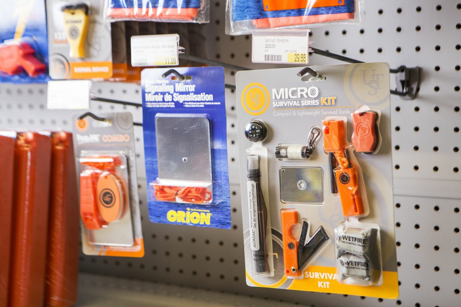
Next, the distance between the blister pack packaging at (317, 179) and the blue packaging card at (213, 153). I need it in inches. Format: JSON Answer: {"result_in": 5.7}
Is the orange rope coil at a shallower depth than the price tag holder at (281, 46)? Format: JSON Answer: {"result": false}
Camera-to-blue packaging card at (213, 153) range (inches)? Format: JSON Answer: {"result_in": 32.7}
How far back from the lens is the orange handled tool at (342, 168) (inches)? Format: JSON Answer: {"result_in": 28.7}
